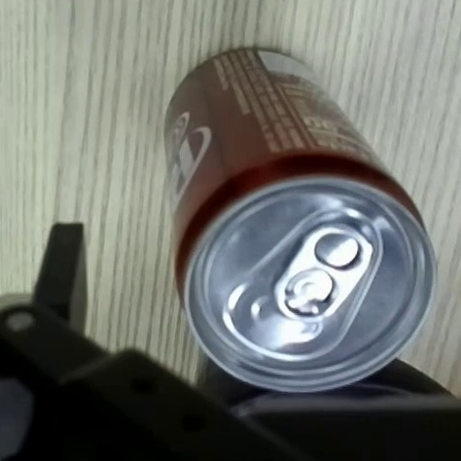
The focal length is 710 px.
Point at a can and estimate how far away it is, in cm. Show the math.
Pixel: (303, 245)
Edges: (175, 255), (396, 181)
Span in pixels = √((396 − 175)² + (255 − 181)²) = 233 px
Physical span ≈ 4.9 cm
Depth = focal length × physical span ÷ span in pixels = 710 × 4.9 ÷ 233 = 14.9 cm
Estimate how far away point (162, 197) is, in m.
0.261
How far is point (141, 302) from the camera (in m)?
0.279
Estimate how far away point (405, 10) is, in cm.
23.3
